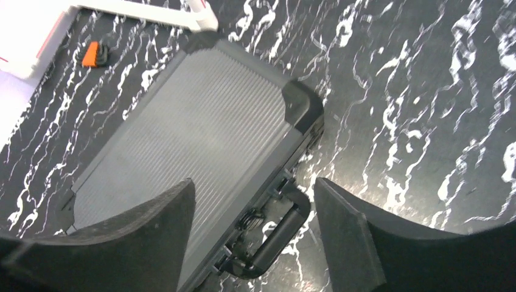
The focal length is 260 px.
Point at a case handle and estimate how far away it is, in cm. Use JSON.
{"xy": [249, 269], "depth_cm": 33.6}
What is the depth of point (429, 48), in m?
0.368
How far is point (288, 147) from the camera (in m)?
0.292
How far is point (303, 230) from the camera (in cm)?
35.5
